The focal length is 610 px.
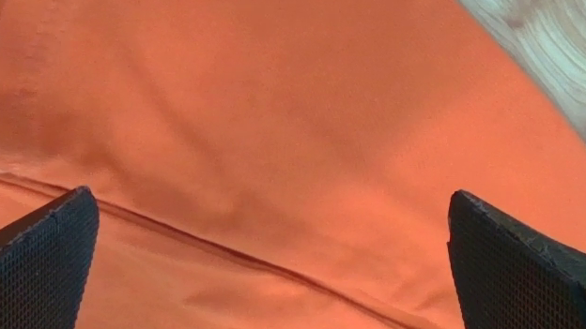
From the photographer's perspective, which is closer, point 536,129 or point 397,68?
point 397,68

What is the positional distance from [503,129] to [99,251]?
168 millimetres

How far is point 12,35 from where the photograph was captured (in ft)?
0.56

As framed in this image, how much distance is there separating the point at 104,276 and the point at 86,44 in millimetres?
96

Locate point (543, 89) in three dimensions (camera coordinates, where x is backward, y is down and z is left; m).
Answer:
(-0.249, -0.031, -0.101)

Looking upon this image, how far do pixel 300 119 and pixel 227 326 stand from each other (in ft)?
0.34

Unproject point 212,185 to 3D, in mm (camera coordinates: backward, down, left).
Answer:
(-227, 7, 30)

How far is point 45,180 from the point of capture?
0.19 m

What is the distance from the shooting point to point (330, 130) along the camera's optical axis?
23.0 centimetres

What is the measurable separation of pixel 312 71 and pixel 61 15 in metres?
0.09

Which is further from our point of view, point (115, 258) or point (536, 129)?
point (536, 129)

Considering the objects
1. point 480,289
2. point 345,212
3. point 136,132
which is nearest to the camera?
point 480,289

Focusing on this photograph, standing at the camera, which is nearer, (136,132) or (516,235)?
(516,235)

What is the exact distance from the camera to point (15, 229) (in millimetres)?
111

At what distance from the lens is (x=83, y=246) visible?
0.14m

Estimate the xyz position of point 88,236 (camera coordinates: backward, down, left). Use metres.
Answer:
(-0.142, 0.017, 0.048)

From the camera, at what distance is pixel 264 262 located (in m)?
0.26

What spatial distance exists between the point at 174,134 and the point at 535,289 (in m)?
0.14

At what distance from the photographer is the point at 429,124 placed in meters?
0.24

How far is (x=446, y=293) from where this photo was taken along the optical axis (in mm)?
305

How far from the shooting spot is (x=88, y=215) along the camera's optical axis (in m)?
0.14

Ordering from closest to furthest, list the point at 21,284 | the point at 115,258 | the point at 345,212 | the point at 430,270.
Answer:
the point at 21,284 → the point at 115,258 → the point at 345,212 → the point at 430,270

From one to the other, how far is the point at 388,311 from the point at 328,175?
9.5cm
